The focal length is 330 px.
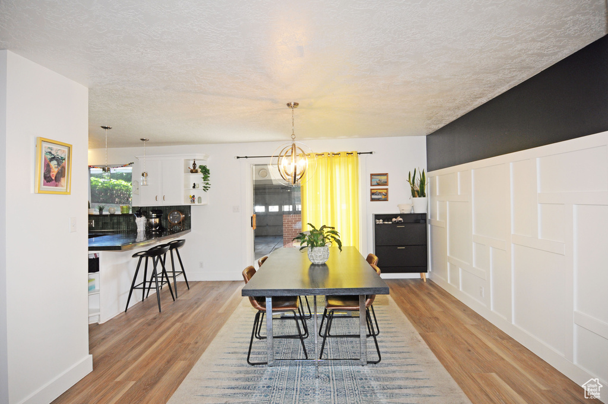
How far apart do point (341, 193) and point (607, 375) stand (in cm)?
395

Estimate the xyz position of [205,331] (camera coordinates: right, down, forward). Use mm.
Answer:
(-1059, 1383, 3523)

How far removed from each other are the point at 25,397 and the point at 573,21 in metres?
4.18

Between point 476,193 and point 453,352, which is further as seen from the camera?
point 476,193

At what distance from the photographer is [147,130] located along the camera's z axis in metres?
4.62

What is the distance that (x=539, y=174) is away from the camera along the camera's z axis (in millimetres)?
2814

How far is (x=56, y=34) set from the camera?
197cm

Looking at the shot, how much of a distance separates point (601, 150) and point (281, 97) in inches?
101

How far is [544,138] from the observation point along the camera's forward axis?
2799mm

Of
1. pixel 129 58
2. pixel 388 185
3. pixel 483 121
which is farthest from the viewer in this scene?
pixel 388 185

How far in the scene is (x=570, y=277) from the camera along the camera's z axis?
2465 mm

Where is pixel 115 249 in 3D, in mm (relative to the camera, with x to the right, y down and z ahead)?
(-2154, 546, 3758)

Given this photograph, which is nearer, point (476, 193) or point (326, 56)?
point (326, 56)

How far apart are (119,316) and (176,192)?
2169 mm

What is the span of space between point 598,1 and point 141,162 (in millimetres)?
5953

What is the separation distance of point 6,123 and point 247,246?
4.04m

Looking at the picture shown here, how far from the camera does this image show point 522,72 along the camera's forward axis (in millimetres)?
2795

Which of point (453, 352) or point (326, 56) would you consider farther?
point (453, 352)

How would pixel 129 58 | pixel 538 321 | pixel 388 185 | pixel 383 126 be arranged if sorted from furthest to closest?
pixel 388 185, pixel 383 126, pixel 538 321, pixel 129 58

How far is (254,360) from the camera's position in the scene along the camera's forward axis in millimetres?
2879

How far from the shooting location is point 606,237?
2.17 m

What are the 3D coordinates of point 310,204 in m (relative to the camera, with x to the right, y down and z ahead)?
(0.12, 0.04, 5.65)

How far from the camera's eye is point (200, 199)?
5.70m
